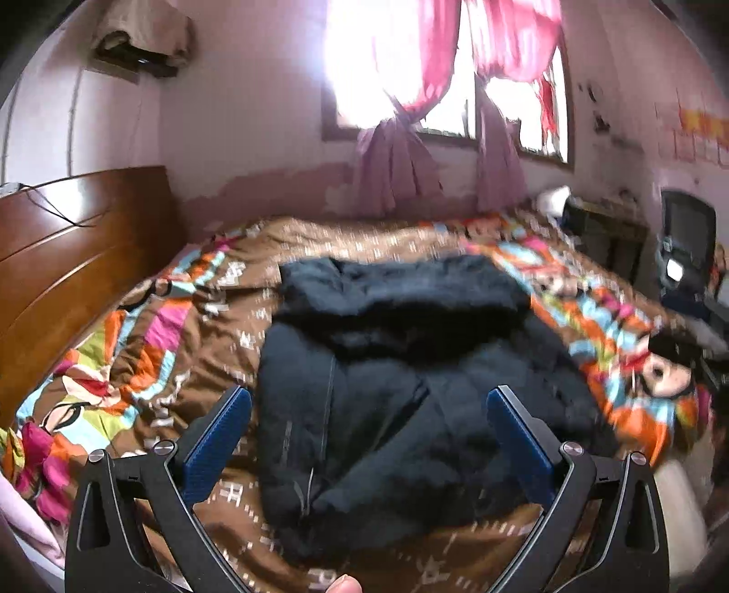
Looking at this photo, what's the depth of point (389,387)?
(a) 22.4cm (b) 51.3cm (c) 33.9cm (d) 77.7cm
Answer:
c
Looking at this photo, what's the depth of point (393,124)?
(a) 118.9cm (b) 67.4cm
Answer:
a
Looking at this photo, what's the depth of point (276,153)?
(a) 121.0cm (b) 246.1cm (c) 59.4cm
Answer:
a
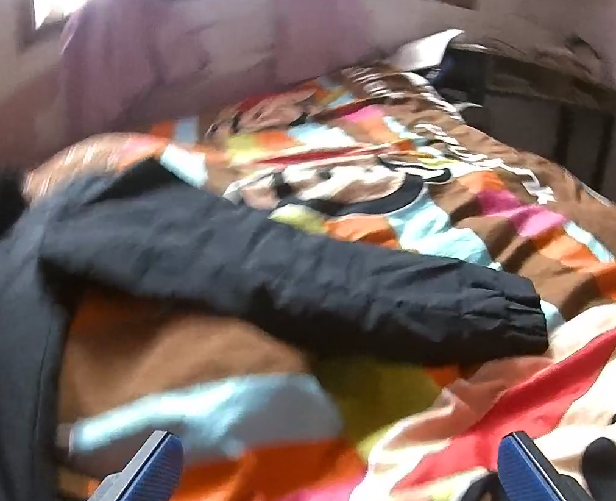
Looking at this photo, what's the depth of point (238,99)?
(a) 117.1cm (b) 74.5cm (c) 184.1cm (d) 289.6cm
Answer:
a
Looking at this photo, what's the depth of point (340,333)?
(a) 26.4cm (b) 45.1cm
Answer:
a
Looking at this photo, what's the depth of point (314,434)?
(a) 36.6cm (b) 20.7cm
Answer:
b
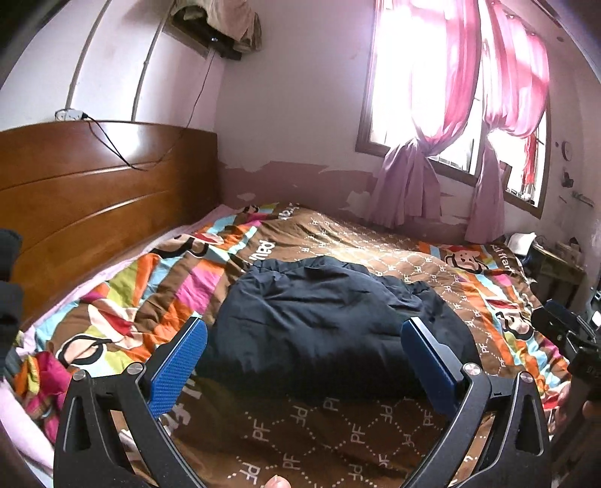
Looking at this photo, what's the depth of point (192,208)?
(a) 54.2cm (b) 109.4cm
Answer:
b
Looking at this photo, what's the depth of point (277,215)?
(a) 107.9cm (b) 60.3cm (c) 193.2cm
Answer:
a
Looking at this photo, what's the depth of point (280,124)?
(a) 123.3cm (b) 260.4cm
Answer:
a
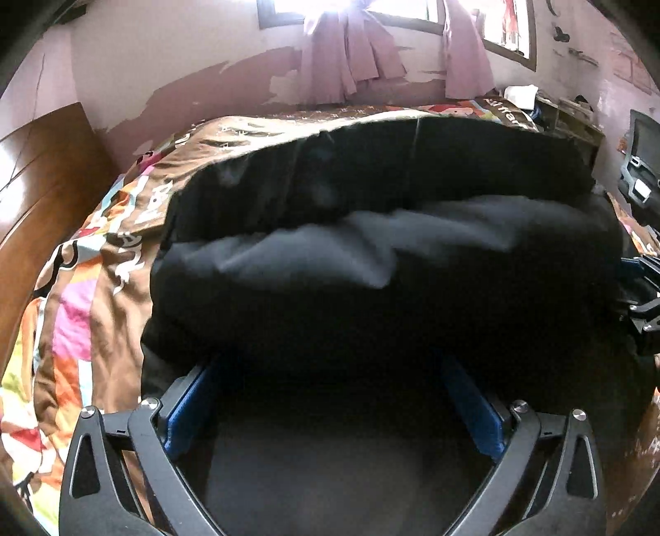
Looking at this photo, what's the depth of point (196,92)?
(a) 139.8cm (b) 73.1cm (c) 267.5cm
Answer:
b
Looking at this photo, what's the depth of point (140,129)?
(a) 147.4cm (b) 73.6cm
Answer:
b
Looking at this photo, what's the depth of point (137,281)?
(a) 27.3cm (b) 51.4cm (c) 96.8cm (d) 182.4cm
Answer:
a
